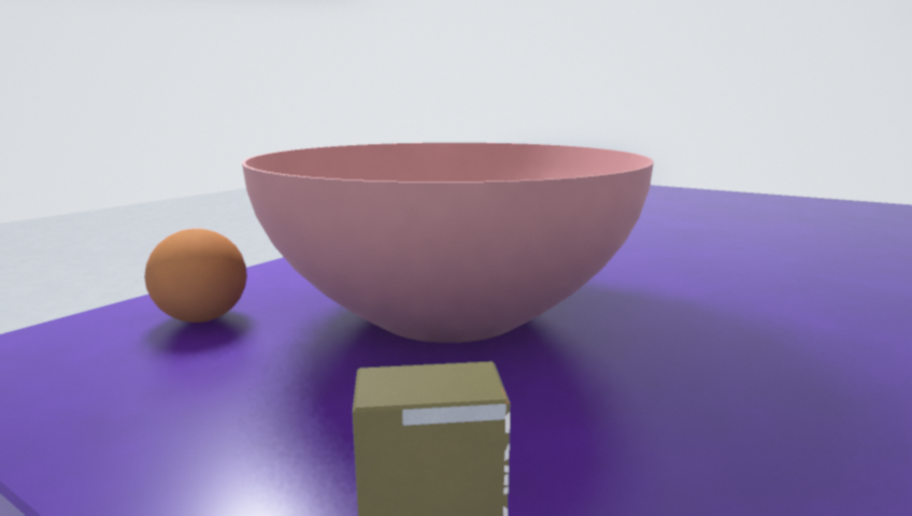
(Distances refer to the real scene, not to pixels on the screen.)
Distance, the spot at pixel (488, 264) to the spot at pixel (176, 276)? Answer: 19 cm
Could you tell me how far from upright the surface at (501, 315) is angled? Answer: 47 degrees
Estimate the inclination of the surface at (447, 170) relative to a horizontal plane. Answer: 77 degrees
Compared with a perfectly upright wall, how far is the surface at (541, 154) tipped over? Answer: 4 degrees
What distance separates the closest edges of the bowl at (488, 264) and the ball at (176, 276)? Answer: 3 cm
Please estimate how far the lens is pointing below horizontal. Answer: 15 degrees
